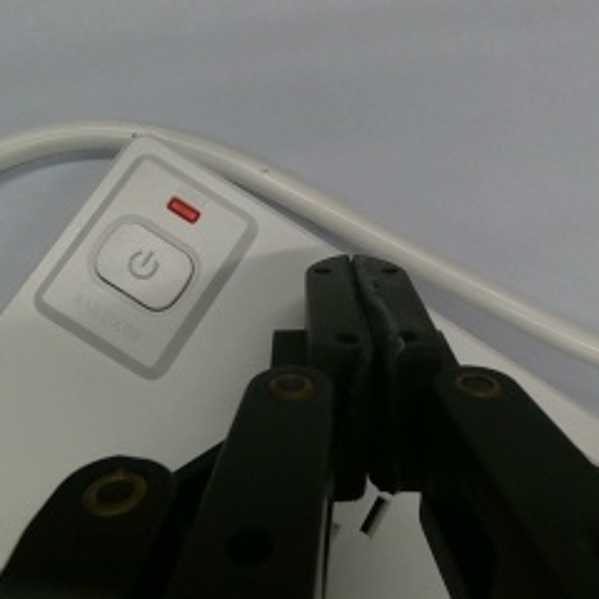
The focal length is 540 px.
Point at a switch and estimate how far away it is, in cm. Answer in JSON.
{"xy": [141, 263], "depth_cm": 10.6}
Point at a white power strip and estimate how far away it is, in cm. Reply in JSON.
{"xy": [106, 370], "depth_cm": 10.4}
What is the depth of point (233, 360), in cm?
10.7
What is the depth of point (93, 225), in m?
0.107
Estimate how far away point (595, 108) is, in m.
0.157
